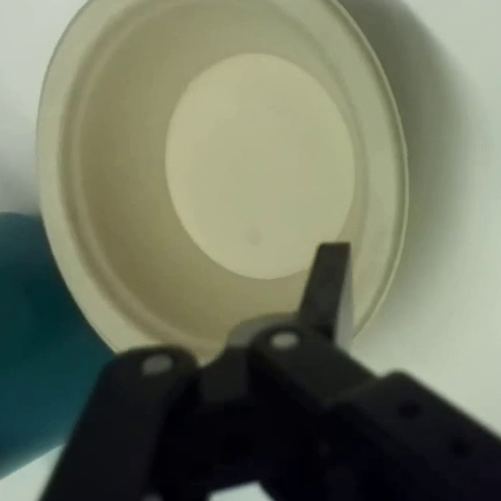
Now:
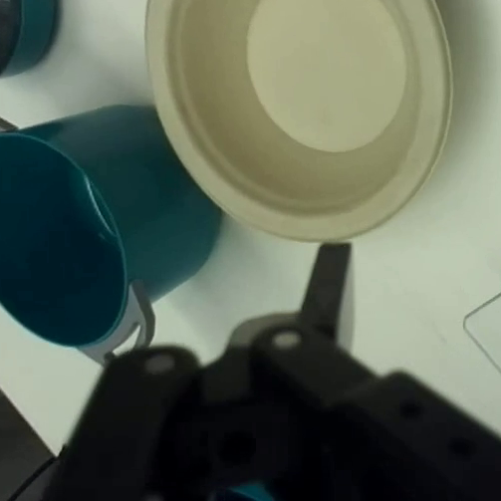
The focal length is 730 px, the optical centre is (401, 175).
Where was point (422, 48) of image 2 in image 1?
[373, 143]
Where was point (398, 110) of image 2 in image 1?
[344, 228]
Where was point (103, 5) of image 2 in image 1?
[5, 95]
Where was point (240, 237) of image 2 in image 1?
hidden
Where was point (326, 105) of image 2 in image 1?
[256, 219]
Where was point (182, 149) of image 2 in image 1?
[67, 268]
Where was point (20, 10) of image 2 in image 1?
out of view
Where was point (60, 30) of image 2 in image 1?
out of view
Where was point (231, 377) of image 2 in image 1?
on the gripper
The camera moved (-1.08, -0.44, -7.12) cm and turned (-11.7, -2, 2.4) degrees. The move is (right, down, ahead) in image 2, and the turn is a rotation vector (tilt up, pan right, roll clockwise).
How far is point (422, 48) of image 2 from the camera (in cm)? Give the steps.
Same point in image 1: (373, 143)
Lens distortion: small
Corrected for the turn = (373, 143) rotated by (11.7, 2, -2.4) degrees = (394, -9)
Shift in y = -9 - 48 = -57 px
Pixels from centre = -9 - 175 = -184 px
Depth = (focal length · move down - pixels from centre · move ahead) / shift = (730 · (-0.44) - (-184) · (-7.12)) / (-57) = (-321.2 - 1310.08) / (-57) = -1631.28 / (-57) = 28.6 cm
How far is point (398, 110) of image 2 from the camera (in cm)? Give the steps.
Same point in image 1: (344, 228)
Lens distortion: small
Corrected for the turn = (344, 228) rotated by (11.7, 2, -2.4) degrees = (369, 80)
Shift in y = 80 - 110 = -30 px
Pixels from centre = 80 - 175 = -95 px
Depth = (focal length · move down - pixels from centre · move ahead) / shift = (730 · (-0.44) - (-95) · (-7.12)) / (-30) = (-321.2 - 676.4) / (-30) = -997.6 / (-30) = 33.3 cm
